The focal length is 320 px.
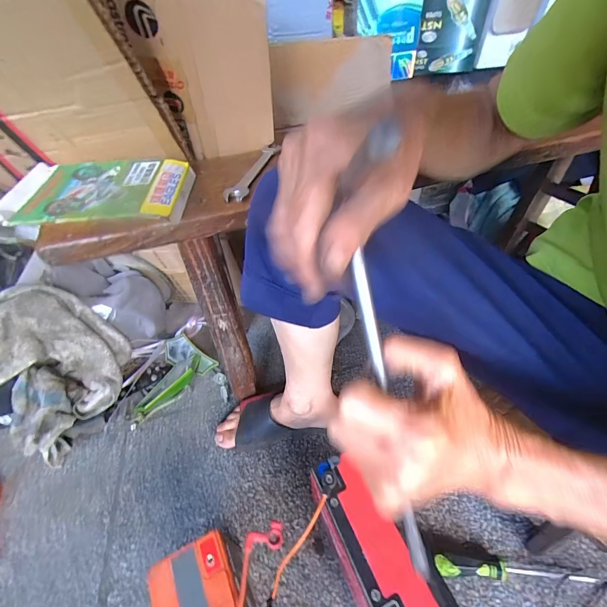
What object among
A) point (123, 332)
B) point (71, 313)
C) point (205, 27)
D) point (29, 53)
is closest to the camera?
point (29, 53)

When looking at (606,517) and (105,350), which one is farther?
(105,350)

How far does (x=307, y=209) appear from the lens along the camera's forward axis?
0.15 meters

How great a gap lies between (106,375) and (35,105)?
447 millimetres

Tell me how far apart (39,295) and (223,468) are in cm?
43.5

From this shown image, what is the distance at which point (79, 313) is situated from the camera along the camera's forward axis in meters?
0.60

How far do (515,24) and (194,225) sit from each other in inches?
32.63

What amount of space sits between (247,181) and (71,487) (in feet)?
1.94

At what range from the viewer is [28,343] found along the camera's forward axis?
55.8cm

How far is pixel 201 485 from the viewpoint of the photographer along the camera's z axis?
1.783ft

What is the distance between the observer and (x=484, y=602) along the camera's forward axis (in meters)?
0.43

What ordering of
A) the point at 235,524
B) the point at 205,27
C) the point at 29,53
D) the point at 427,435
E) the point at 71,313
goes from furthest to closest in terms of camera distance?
the point at 71,313 > the point at 235,524 > the point at 205,27 > the point at 29,53 > the point at 427,435

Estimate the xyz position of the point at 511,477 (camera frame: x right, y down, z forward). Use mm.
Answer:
(126, 106, 197)

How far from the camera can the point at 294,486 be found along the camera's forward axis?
53.6 cm

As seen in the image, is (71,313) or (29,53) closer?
(29,53)

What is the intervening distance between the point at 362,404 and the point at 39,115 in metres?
0.47

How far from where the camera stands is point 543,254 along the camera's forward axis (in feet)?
1.16

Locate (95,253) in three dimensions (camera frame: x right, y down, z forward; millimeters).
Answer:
(-225, -54, 350)

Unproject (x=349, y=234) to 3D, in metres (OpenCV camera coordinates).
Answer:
(0.023, -0.035, 0.164)

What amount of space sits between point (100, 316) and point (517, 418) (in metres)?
0.70

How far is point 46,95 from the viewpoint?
0.35 metres

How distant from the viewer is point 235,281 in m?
0.61

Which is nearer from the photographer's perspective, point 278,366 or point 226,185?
point 226,185
